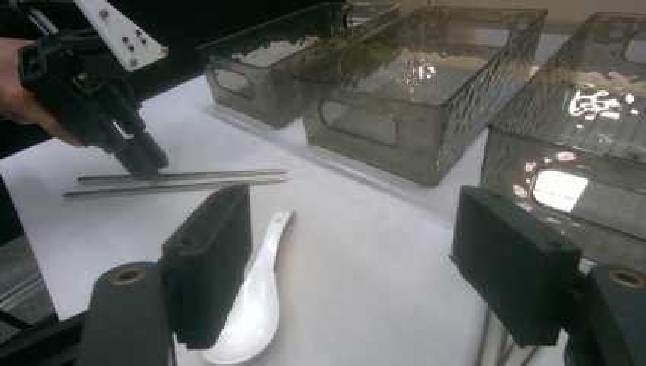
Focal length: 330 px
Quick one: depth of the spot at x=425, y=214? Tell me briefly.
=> Estimated at 26.1 cm.
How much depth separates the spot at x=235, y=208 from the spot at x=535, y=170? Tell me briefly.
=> I'd say 11.3 cm.
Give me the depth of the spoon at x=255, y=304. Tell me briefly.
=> I'd estimate 22.0 cm.
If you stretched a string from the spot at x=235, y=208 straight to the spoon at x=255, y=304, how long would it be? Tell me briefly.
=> Roughly 15.6 cm in a straight line.
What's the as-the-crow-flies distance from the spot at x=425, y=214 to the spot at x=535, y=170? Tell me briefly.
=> Roughly 8.5 cm.
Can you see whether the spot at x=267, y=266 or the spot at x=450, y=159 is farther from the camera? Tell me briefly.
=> The spot at x=450, y=159, by depth.
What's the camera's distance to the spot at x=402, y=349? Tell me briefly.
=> Depth: 18.7 cm.
